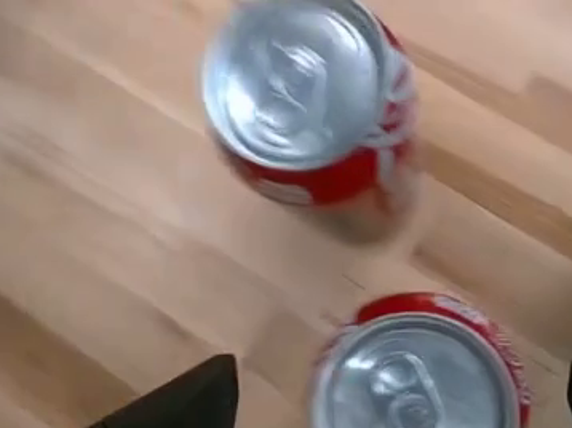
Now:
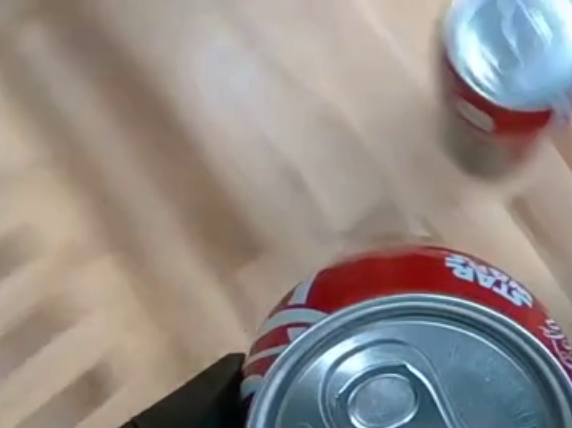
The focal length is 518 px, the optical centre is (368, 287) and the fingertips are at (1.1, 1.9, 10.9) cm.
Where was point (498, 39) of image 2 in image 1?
[266, 93]
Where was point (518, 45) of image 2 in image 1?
[289, 90]
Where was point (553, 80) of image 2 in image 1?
[350, 114]
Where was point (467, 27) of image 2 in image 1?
[226, 94]
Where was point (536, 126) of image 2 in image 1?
[368, 177]
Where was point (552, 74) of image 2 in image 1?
[345, 107]
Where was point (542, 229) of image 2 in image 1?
[458, 271]
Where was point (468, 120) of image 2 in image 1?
[280, 202]
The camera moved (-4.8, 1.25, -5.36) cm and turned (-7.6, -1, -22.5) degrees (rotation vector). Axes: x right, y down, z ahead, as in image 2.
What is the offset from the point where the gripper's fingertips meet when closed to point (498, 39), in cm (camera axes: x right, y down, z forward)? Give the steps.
Same point in image 1: (266, 93)
Lens distortion: small
Without the rotation = (266, 93) rotated by (7.6, 1, 22.5) degrees = (370, -13)
Shift in x = 370 − 498 = -128 px
Pixels from centre = 370 − 368 = 2 px
Depth = (focal length × move right − pixels from centre × move ahead) ÷ shift = (518 × (-4.8) − 2 × (-5.36)) ÷ (-128) = (-2486.4 − (-10.72)) ÷ (-128) = -2475.68 ÷ (-128) = 19.3 cm
Right of the camera = (x − centre x) × depth ÷ focal length = (498 − 368) × 19.3 ÷ 518 = 4.8 cm
Down from the camera = (y − centre y) × depth ÷ focal length = (39 − 287) × 19.3 ÷ 518 = -9.2 cm
From the fingertips = (right, down, depth) − fingertips = (4.8, -9.2, 19.3) − (1.1, 1.9, 10.9) = (3.7, -11.1, 8.4) cm
Between the fingers? no
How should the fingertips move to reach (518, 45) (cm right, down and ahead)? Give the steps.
Same point in image 1: (289, 90)
Lens distortion: small
Without the rotation = (289, 90) rotated by (7.6, 1, 22.5) degrees = (394, -6)
Shift in x = 394 − 518 = -124 px
Pixels from centre = 394 − 368 = 26 px
Depth = (focal length × move right − pixels from centre × move ahead) ÷ shift = (518 × (-4.8) − 26 × (-5.36)) ÷ (-124) = (-2486.4 − (-139.36)) ÷ (-124) = -2347.04 ÷ (-124) = 18.9 cm
Right of the camera ≈ 5.6 cm
Down from the camera ≈ -9.0 cm
From the fingertips = (right, down, depth) − fingertips = (5.6, -9.0, 18.9) − (1.1, 1.9, 10.9) = (4.5, -10.9, 8.0) cm
Between the fingers? no
